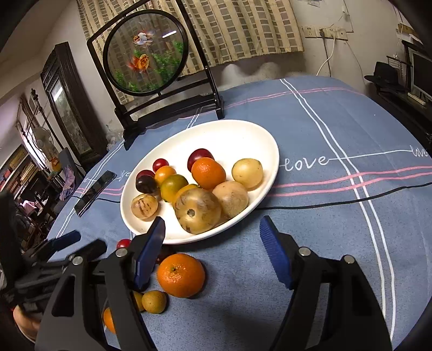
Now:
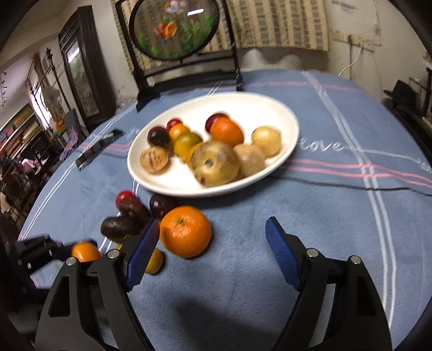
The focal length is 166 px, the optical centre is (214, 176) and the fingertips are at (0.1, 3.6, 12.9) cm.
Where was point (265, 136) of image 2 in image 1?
[244, 171]
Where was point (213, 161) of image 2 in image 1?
[194, 210]
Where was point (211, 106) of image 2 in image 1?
[193, 139]
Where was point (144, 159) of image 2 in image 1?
[135, 208]
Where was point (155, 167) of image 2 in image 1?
[146, 214]
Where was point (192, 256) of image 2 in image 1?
[190, 296]
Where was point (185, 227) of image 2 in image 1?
[178, 274]
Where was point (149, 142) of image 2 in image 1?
[137, 189]
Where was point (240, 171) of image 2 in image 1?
[223, 213]
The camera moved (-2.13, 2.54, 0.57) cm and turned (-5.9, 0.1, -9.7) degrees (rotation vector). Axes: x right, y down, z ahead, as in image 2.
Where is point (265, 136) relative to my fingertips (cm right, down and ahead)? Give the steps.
Match in image 1: (244, 171)
Lens distortion: too large to triangulate
Depth ≈ 17.7 cm
Right of the camera ≈ 5.8 cm
Down from the camera ≈ -4.4 cm
From the fingertips = (right, down, depth) - fingertips = (5.8, -4.4, 17.7) - (0.1, 3.6, 12.9) = (5.7, -8.0, 4.8) cm
Is that point where the fingertips would close? no
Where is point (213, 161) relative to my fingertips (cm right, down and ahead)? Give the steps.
Match in image 1: (194, 210)
Lens distortion: small
Corrected for the turn = (194, 210) rotated by (5.9, -0.1, 9.7) degrees = (190, 189)
Shift in y = 189 - 161 = 28 px
Pixels from centre = 189 - 176 = 13 px
Depth = (focal length · move down - pixels from centre · move ahead) / shift = (166 · 2.54 - 13 · 0.57) / 28 = (421.64 - 7.41) / 28 = 414.23 / 28 = 14.8 cm
Right of the camera = (x - centre x) · depth / focal length = (213 - 214) · 14.8 / 166 = -0.1 cm
Down from the camera = (y - centre y) · depth / focal length = (161 - 176) · 14.8 / 166 = -1.3 cm
From the fingertips = (right, down, depth) - fingertips = (-0.1, -1.3, 14.8) - (0.1, 3.6, 12.9) = (-0.2, -4.9, 1.9) cm
Is that point where the fingertips would close? no
